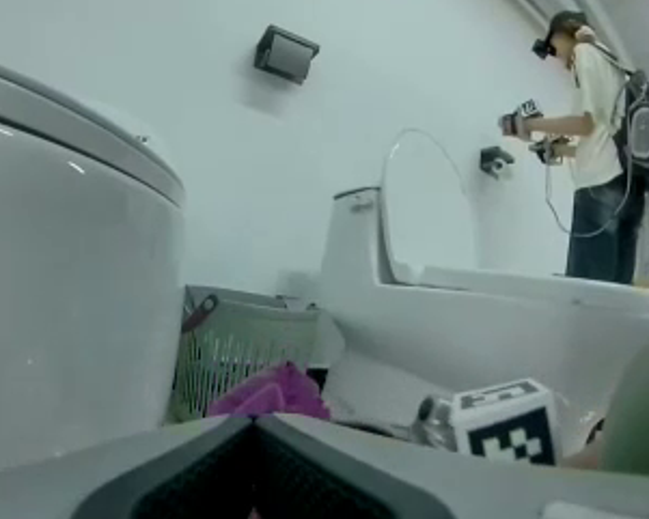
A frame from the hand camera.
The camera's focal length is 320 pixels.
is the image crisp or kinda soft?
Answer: It's fairly soft, with fine details smeared.
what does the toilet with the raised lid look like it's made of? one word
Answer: Ceramic
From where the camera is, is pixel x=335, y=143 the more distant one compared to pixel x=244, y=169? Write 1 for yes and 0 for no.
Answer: 1
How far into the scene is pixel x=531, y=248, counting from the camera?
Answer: Close to 1.811 metres.
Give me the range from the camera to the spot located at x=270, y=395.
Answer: Looks like 0.229 metres.
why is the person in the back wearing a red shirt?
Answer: The shirt isn't red, it's a white or cream color.
